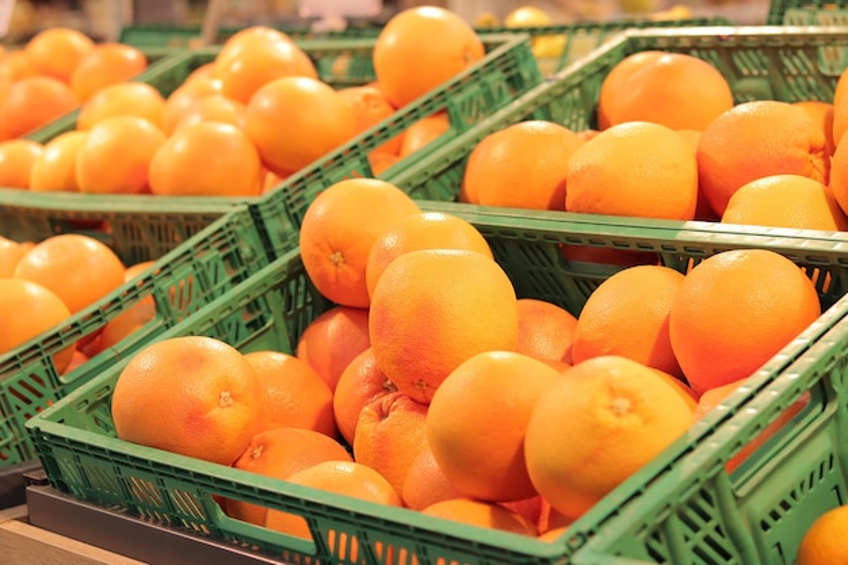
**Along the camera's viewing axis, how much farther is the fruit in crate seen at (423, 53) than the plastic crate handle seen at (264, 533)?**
0.56 m

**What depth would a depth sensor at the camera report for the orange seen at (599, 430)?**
1.03 m

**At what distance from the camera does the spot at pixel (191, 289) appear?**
1.51 m

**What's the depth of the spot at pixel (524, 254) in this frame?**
1.37 m

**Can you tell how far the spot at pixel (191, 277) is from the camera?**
1.51 m

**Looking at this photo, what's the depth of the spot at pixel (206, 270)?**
1.51 m

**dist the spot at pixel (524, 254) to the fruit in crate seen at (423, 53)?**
0.38 m

